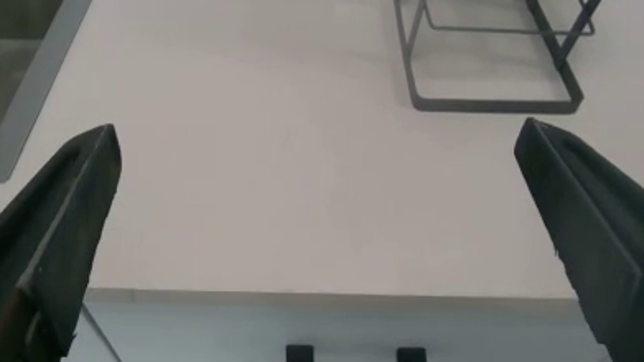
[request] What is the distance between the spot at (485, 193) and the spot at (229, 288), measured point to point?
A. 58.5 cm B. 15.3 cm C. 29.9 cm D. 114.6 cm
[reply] B
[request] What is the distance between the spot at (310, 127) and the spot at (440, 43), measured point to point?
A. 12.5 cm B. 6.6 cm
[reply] A
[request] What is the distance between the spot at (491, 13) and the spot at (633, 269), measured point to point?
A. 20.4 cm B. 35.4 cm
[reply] B
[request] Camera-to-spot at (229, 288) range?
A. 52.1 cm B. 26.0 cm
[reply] B
